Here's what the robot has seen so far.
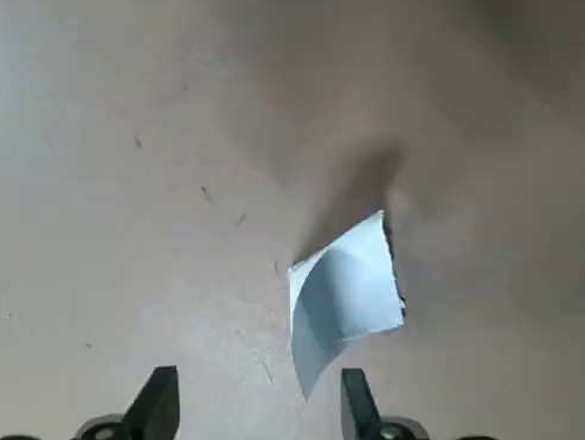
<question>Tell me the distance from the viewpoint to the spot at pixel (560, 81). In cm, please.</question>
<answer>16.6</answer>
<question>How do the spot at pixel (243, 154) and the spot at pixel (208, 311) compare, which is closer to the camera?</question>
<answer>spot at pixel (243, 154)</answer>
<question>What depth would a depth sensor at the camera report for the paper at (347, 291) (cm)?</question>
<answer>20.8</answer>
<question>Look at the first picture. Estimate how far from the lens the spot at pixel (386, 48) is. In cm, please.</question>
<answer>17.0</answer>
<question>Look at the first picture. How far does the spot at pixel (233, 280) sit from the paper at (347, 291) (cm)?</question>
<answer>5.4</answer>
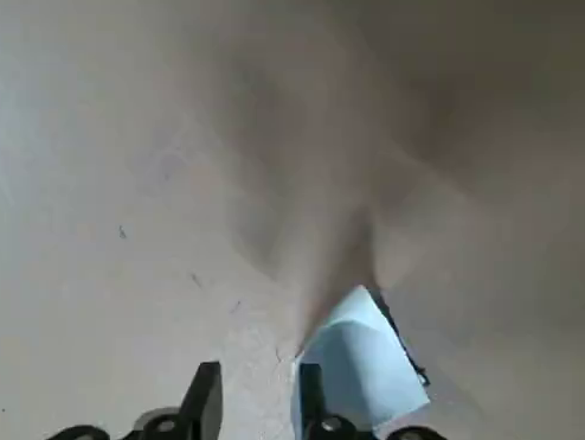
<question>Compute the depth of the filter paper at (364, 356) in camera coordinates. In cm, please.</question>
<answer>18.5</answer>
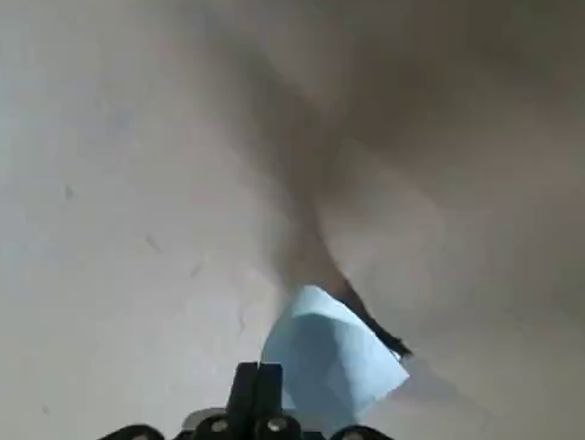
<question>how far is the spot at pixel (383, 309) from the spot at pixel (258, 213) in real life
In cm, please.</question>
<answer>6.1</answer>
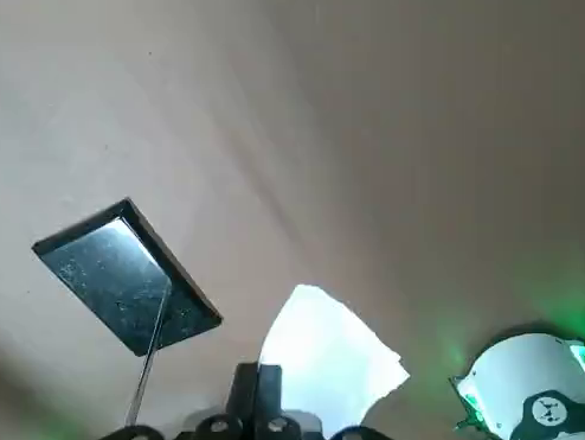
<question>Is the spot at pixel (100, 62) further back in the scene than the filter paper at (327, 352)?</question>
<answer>yes</answer>
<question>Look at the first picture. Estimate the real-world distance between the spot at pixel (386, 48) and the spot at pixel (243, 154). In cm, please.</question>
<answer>7.0</answer>
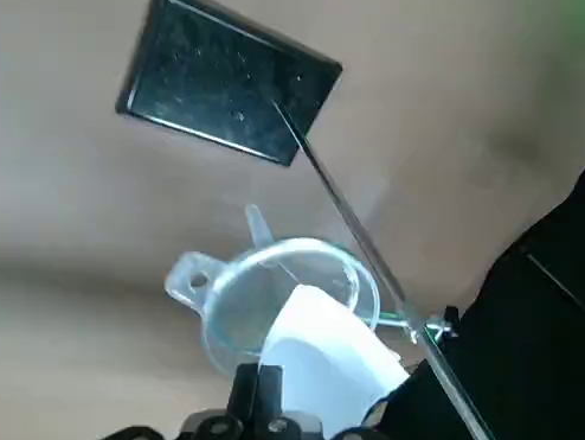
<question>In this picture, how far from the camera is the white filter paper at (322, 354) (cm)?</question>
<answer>17.4</answer>
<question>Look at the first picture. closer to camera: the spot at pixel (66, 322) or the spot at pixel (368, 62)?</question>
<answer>spot at pixel (368, 62)</answer>
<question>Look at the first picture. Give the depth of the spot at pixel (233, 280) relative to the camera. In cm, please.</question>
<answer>21.9</answer>
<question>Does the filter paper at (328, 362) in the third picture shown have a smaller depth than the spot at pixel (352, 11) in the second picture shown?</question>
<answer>no</answer>
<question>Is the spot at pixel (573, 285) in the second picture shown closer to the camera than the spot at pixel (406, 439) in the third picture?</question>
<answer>yes</answer>
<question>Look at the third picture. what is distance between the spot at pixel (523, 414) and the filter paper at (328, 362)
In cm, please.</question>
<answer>8.8</answer>
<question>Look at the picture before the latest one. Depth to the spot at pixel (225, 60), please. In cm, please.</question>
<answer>42.9</answer>
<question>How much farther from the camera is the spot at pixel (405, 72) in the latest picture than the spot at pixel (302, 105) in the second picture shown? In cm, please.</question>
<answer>38.2</answer>
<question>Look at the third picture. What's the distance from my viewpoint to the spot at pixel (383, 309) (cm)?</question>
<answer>17.5</answer>
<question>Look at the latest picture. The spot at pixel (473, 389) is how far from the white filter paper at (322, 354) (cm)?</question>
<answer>80.2</answer>
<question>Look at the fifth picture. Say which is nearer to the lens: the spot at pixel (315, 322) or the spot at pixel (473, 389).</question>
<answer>spot at pixel (315, 322)</answer>
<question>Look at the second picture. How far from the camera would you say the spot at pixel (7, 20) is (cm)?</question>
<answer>16.2</answer>
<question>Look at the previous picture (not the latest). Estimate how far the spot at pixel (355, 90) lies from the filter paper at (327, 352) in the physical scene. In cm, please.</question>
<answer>33.1</answer>
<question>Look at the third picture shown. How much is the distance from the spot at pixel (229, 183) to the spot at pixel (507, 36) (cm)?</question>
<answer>9.7</answer>
